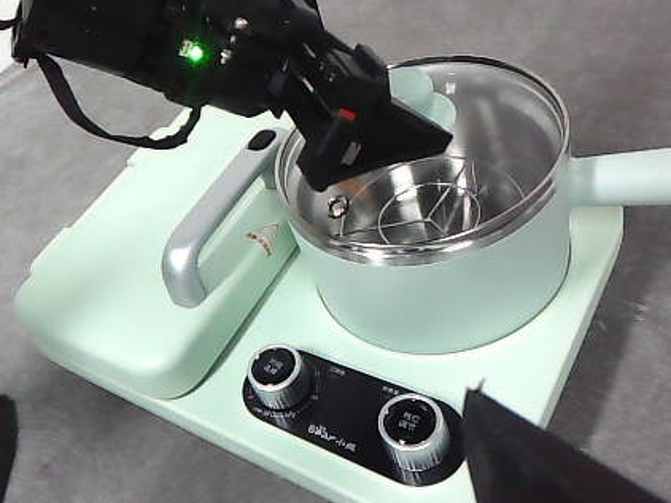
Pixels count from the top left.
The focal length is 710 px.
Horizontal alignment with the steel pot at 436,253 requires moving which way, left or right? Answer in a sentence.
I'd say right.
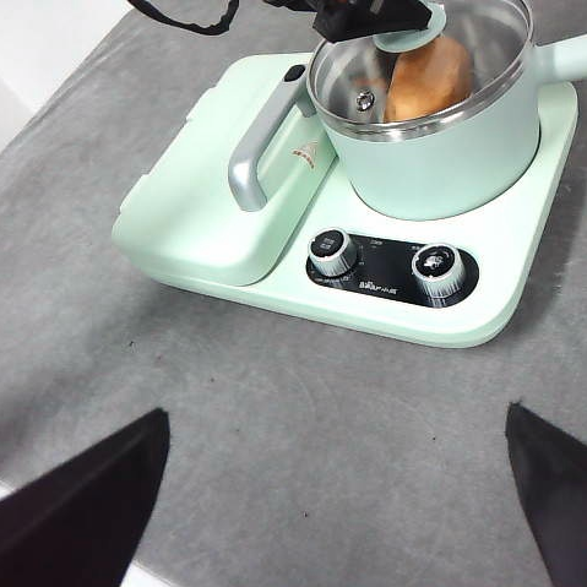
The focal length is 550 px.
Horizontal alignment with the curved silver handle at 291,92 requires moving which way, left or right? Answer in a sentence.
I'd say left.
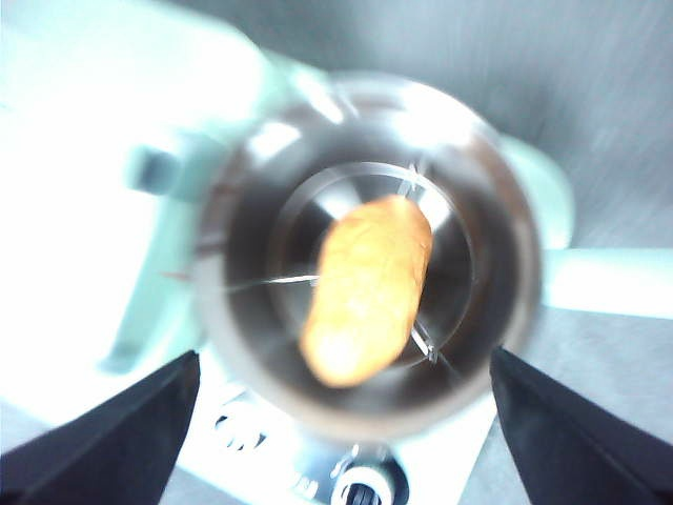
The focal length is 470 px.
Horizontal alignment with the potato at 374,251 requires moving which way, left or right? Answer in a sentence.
I'd say right.
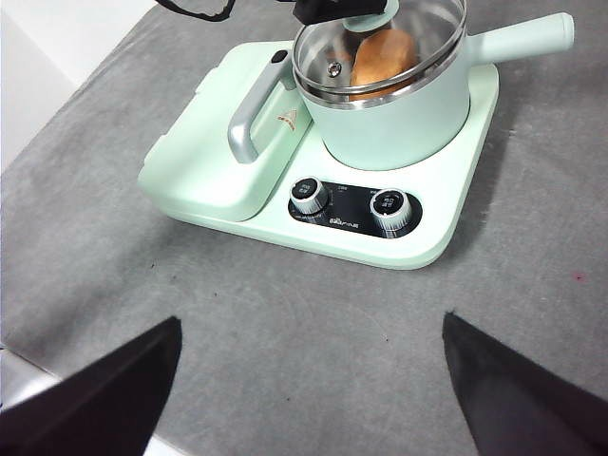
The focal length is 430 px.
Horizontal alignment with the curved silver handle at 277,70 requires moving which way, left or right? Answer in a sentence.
I'd say left.
